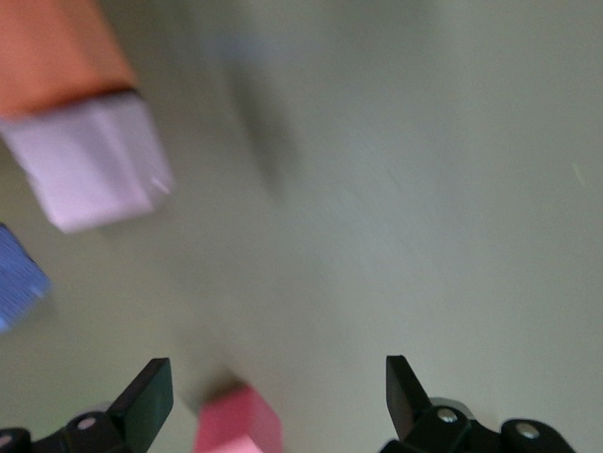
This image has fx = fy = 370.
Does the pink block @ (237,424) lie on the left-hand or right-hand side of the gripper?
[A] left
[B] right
[A]

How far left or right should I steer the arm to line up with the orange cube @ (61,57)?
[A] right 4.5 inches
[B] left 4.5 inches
[B]

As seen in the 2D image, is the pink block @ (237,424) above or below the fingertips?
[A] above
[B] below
[B]

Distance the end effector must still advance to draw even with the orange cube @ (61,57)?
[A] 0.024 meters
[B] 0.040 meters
[B]

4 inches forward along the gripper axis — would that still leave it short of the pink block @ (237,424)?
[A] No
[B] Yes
[B]

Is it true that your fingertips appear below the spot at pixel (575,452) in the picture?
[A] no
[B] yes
[A]

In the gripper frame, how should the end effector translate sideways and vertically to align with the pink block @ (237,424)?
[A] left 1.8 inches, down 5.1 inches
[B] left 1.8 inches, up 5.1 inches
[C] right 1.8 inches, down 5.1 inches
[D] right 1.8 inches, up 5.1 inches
[A]

